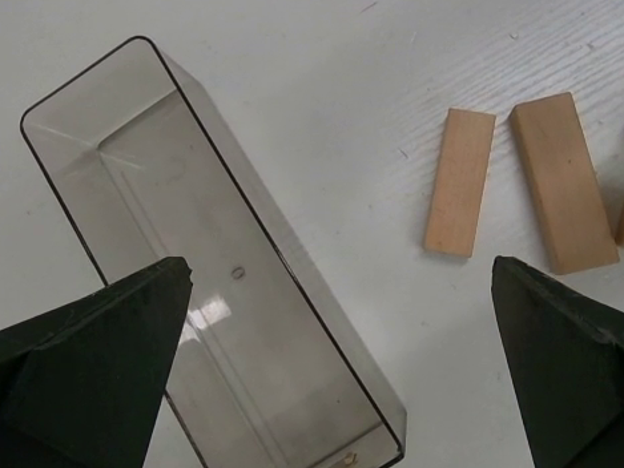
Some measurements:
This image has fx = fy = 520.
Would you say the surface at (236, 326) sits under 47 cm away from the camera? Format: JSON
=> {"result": true}
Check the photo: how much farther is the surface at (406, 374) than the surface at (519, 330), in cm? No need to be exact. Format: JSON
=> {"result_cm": 15}
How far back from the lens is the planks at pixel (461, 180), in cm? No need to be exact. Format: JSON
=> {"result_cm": 26}
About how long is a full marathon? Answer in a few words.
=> About 42 kilometres
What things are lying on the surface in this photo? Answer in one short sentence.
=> There is a clear plastic container and some wooden blocks.
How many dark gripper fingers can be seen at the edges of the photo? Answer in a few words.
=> Two gripper fingers
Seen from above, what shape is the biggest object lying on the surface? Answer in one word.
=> Rectangle
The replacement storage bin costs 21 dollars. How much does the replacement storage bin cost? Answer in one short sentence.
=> The replacement storage bin costs 21 dollars.
